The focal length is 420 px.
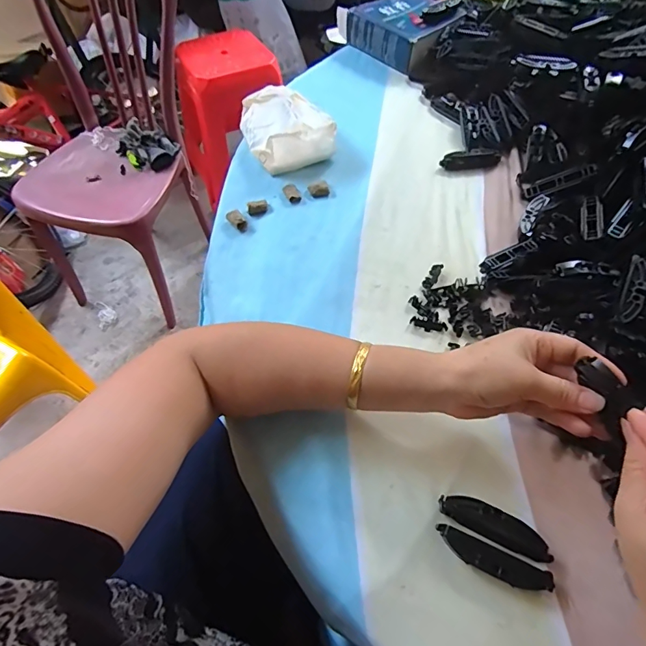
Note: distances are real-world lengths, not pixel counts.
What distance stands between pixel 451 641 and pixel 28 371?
976 mm

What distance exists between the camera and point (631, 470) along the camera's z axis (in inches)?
10.09

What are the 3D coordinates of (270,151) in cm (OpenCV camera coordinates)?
(-6.6, -21.3, 52.7)

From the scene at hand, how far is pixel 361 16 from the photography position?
0.689 m

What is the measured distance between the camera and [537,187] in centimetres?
51.8

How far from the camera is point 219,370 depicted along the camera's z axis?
0.320 metres

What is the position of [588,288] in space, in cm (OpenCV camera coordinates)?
(25.0, -3.2, 39.9)

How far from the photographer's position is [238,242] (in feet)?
1.588

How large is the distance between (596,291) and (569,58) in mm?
341

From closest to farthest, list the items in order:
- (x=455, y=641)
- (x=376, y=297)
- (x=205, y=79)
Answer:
(x=455, y=641) < (x=376, y=297) < (x=205, y=79)

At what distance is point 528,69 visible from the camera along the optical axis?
1.804 ft

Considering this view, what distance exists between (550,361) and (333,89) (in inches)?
20.96

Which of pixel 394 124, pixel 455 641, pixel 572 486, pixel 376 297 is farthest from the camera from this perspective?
pixel 394 124

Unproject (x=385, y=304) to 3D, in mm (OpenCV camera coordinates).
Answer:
(64, -19, 434)

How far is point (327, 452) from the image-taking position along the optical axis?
35.2 cm

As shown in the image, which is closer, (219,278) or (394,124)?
(219,278)

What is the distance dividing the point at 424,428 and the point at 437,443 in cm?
1.6

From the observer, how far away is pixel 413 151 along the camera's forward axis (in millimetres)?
566

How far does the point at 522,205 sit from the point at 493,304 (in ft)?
0.548

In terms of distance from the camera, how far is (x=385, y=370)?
315mm

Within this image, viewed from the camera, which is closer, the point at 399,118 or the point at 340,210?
the point at 340,210

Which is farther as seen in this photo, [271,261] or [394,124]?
[394,124]
